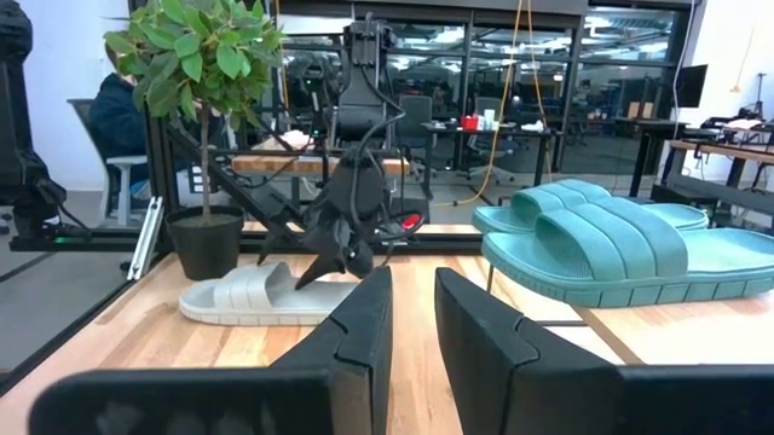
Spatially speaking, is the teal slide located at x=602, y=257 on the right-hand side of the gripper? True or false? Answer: True
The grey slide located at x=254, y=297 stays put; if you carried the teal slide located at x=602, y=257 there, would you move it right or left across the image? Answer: Left
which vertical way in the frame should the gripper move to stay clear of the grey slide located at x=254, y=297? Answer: Up
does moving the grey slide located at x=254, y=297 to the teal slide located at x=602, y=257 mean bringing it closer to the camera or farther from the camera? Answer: Closer
